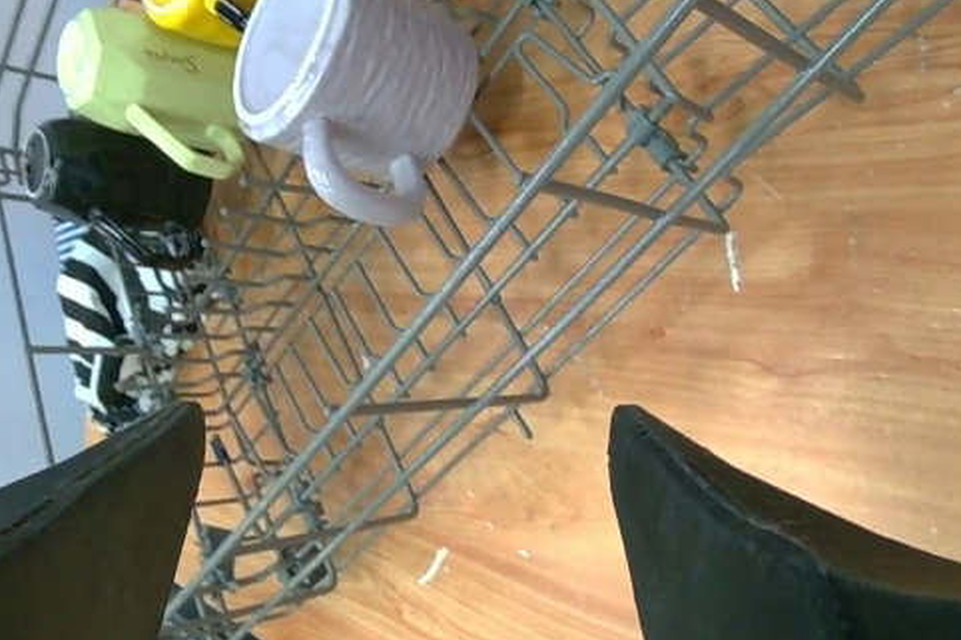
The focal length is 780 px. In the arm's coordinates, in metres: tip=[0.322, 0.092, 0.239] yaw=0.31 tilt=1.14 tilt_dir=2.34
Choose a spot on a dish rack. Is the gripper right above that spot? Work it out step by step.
Dish rack: pixel (656, 38)
Spot straight below the gripper: (814, 405)
Gap right in the picture ≈ 0.023 m, ignoring height (the point only appears left of the landing spot because of the viewpoint)
Gap up in the picture ≈ 0.090 m
Picture right, in the arm's axes = (cos(yaw), sin(yaw)) = (cos(0.31), sin(0.31)) = (0.952, 0.305)
Picture up, in the arm's axes = (-sin(yaw), cos(yaw)) = (-0.305, 0.952)
Move = gap right * picture right + gap up * picture up = 0.023 * (0.952, 0.305) + 0.090 * (-0.305, 0.952) = (-0.006, 0.093) m
Goal = tip + move = (0.322, 0.092) + (-0.006, 0.093) = (0.316, 0.185) m
Length of the move = sqrt((-0.006)^2 + 0.093^2) = 0.093 m
Lined up (within 0.02 m)? 0.093 >= 0.02, so no
